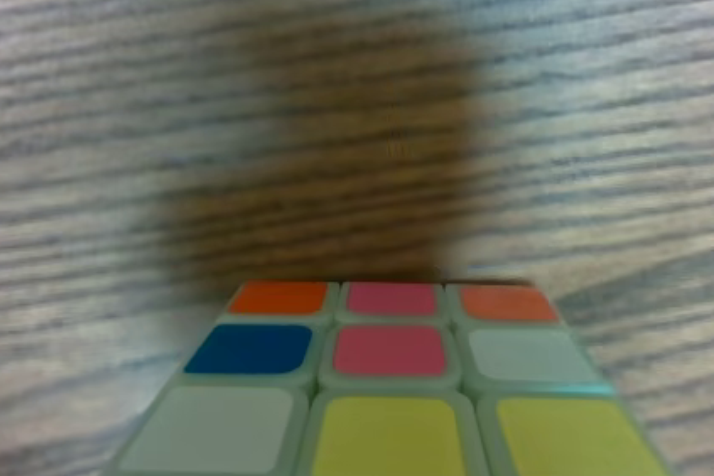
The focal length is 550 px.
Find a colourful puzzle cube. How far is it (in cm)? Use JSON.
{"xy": [399, 357], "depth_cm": 7.9}
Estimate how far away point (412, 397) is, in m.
0.070
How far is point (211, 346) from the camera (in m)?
0.081
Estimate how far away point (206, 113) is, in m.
0.095
